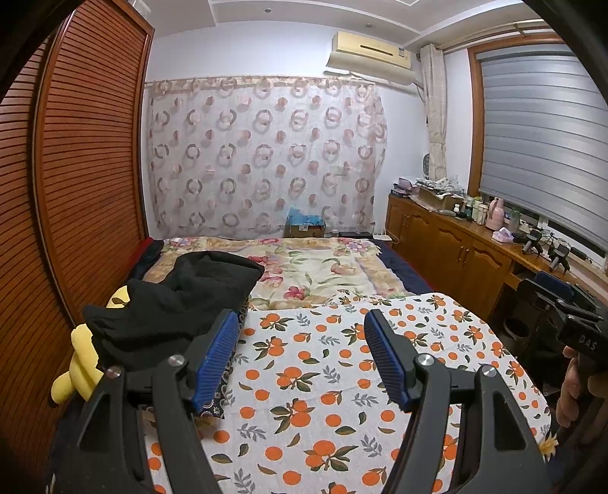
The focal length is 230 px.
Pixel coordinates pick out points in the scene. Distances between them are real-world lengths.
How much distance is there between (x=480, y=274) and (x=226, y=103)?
2350 millimetres

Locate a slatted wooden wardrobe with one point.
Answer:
(76,171)

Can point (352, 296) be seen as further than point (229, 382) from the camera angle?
Yes

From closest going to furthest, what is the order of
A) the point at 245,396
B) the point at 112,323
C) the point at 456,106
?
the point at 112,323 < the point at 245,396 < the point at 456,106

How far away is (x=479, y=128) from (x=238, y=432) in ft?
7.600

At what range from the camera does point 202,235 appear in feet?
6.863

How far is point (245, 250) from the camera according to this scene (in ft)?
4.508

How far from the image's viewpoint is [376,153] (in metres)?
2.044

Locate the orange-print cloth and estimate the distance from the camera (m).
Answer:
(323,380), 0.319 m

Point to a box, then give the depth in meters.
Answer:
[304,224], 2.054 meters

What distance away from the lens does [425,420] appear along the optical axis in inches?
1.86

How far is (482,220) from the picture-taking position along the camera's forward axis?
1.361 meters

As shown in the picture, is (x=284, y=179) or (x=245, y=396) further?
(x=284, y=179)

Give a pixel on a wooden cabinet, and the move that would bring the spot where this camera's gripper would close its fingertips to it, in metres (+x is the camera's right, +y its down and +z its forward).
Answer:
(456,247), offset (1.095, -0.069, 1.261)

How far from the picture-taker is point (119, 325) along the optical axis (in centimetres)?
21.1

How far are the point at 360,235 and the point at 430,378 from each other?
2267 mm

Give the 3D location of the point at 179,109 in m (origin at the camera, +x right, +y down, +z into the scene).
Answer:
(-1.089, -1.271, 1.576)

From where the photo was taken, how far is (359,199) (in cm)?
219.3

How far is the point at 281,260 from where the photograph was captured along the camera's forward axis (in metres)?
1.296

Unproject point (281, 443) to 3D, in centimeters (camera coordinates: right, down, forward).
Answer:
(-2.6, 23.9, 22.0)

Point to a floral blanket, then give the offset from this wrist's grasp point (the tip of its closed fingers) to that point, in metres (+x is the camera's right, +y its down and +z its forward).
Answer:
(304, 270), offset (0.015, 0.058, 1.080)

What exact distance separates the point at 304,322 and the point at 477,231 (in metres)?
1.450

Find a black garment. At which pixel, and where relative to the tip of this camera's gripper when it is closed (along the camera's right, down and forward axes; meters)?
(179, 300), offset (-0.161, 0.029, 0.143)
